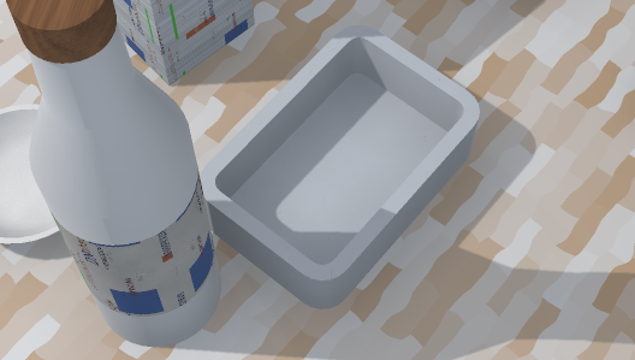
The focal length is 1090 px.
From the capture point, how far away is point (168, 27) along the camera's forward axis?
1.785ft

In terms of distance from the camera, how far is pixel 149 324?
48.8cm

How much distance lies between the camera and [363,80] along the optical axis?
1.907 feet

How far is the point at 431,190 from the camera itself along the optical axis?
537mm

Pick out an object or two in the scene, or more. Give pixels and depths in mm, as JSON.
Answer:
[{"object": "bottle", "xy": [113, 157], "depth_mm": 375}, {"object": "tray", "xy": [339, 164], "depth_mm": 557}]

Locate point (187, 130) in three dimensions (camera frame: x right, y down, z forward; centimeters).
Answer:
(-4.9, -1.8, 40.6)

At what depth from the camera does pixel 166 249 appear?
0.430 meters

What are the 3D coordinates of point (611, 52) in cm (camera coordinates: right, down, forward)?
(16.0, -7.0, 59.3)

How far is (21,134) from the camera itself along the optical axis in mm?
561

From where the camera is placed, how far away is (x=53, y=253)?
537mm

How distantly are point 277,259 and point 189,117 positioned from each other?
0.363 feet

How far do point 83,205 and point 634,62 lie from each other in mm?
333

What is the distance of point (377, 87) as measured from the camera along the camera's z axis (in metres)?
0.579

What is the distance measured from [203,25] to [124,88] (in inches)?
8.37
